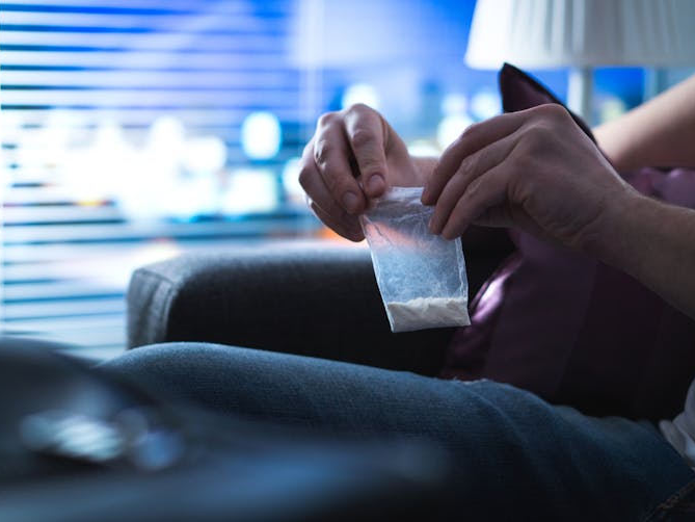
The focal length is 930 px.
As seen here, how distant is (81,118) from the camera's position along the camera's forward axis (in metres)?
2.77

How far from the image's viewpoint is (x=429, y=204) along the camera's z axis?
2.83ft

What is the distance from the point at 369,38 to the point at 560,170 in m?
2.29

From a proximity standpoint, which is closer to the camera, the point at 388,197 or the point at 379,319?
the point at 388,197

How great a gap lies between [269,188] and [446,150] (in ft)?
7.27

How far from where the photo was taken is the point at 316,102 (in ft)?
9.80

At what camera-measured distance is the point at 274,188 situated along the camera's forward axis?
9.92 ft

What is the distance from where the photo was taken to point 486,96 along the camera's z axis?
3150mm

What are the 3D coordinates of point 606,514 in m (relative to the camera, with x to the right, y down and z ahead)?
(0.24, 0.23, 0.84)

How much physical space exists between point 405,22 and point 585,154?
7.60 feet

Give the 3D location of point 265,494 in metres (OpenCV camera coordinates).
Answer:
(-0.03, 0.09, 0.35)

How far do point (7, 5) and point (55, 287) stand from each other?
2.69 feet

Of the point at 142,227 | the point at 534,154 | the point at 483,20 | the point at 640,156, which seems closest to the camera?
the point at 534,154

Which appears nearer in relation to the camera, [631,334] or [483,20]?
[631,334]

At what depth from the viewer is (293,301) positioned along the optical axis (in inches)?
49.8

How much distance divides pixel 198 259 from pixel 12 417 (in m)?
0.89

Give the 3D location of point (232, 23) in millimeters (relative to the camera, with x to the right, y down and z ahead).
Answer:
(-359, -739, 2896)

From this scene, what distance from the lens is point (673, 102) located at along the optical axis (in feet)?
4.27

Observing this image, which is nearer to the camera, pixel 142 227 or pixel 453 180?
pixel 453 180

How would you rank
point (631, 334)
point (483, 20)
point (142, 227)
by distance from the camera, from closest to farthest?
point (631, 334) → point (483, 20) → point (142, 227)

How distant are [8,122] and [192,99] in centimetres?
56

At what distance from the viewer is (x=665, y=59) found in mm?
1811

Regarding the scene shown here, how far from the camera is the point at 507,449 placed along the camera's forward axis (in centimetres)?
85
